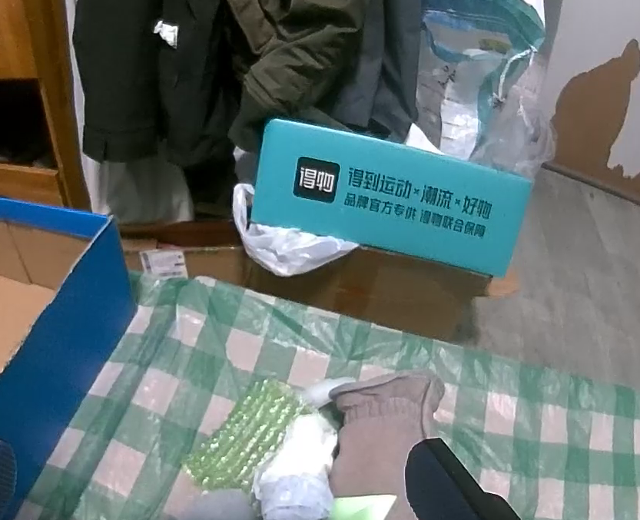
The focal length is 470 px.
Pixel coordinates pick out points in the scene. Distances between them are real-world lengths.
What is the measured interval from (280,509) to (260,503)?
0.037 metres

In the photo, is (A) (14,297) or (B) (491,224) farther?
(B) (491,224)

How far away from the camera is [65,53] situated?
0.728 meters

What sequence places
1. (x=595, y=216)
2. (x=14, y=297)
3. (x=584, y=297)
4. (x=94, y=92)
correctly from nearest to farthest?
(x=14, y=297) < (x=94, y=92) < (x=584, y=297) < (x=595, y=216)

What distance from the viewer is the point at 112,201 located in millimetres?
821

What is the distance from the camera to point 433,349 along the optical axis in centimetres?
41.4

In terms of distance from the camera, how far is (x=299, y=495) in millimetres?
266

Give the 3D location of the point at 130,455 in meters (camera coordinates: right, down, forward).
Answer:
(-0.133, 0.142, 0.302)

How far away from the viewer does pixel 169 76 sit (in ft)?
1.996

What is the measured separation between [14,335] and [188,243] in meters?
0.468

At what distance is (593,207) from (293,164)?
1.355 m

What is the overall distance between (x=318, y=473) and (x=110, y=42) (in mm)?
589

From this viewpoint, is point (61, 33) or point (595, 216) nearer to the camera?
point (61, 33)

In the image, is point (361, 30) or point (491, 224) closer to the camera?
point (361, 30)

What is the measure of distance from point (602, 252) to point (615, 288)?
0.513ft

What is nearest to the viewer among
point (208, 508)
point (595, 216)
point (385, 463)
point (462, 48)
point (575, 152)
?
point (208, 508)

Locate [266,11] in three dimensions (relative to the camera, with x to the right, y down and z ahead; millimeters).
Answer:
(-56, -352, 603)

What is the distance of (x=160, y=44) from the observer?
0.592 meters

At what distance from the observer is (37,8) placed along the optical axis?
2.050 ft

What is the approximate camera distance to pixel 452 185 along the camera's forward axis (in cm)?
56.9

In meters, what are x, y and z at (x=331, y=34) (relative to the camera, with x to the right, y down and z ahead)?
(0.024, -0.254, 0.497)

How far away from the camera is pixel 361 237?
601 mm

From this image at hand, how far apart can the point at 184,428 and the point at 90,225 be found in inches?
6.95
